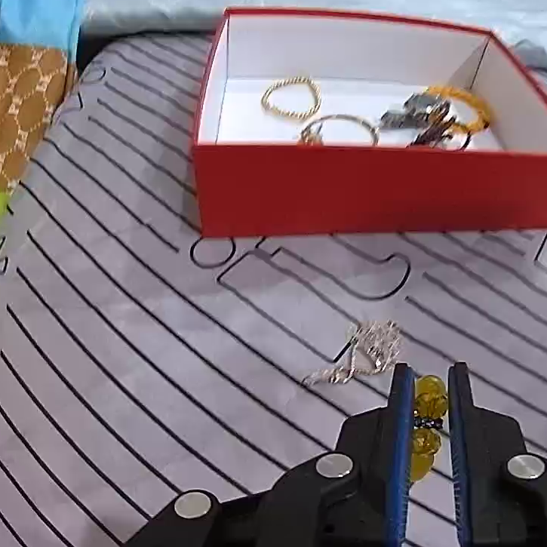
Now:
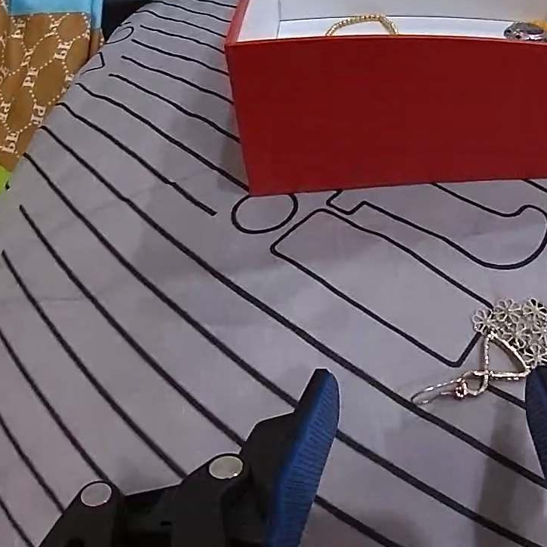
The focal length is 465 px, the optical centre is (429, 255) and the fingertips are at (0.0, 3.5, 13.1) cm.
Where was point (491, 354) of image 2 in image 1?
[356, 356]
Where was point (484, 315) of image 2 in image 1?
[355, 331]
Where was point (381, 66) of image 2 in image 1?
[293, 165]
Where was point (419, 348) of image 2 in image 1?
[312, 351]
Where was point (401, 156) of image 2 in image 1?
[309, 216]
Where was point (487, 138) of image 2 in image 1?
[368, 208]
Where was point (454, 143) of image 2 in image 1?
[349, 209]
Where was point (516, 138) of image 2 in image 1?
[396, 206]
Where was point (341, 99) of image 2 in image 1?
[267, 183]
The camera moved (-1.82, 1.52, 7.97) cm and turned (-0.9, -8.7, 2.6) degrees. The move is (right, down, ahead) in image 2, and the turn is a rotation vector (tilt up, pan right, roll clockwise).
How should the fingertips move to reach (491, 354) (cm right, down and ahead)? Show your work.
In image 1: (356, 356)
Lens distortion: small
Corrected for the turn = (356, 356) rotated by (0.9, 8.7, -2.6) degrees = (432, 349)
Disparity in x = 432 - 491 = -59 px
Pixels from centre = 432 - 429 = 3 px
Depth = (focal length × move right - pixels from centre × move ahead) / disparity = (465 × (-1.82) - 3 × 7.97) / (-59) = (-846.3 - 23.91) / (-59) = -870.21 / (-59) = 14.7 cm
Right of the camera = (x - centre x) × depth / focal length = (491 - 429) × 14.7 / 465 = 2.0 cm
Down from the camera = (y - centre y) × depth / focal length = (354 - 255) × 14.7 / 465 = 3.1 cm
Offset = (right, down, depth) - fingertips = (2.0, 3.1, 14.7) - (0.0, 3.5, 13.1) = (2.0, -0.4, 1.6) cm
Would the fingertips close on that exact spot? no
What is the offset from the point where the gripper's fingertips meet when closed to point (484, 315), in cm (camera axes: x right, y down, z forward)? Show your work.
In image 1: (355, 331)
Lens distortion: small
Corrected for the turn = (355, 331) rotated by (0.9, 8.7, -2.6) degrees = (430, 324)
Disparity in x = 430 - 484 = -54 px
Pixels from centre = 430 - 429 = 1 px
Depth = (focal length × move right - pixels from centre × move ahead) / disparity = (465 × (-1.82) - 1 × 7.97) / (-54) = (-846.3 - 7.97) / (-54) = -854.27 / (-54) = 15.8 cm
Right of the camera = (x - centre x) × depth / focal length = (484 - 429) × 15.8 / 465 = 1.9 cm
Down from the camera = (y - centre y) × depth / focal length = (315 - 255) × 15.8 / 465 = 2.0 cm
Offset = (right, down, depth) - fingertips = (1.9, 2.0, 15.8) - (0.0, 3.5, 13.1) = (1.9, -1.5, 2.7) cm
Would the fingertips close on that exact spot? no
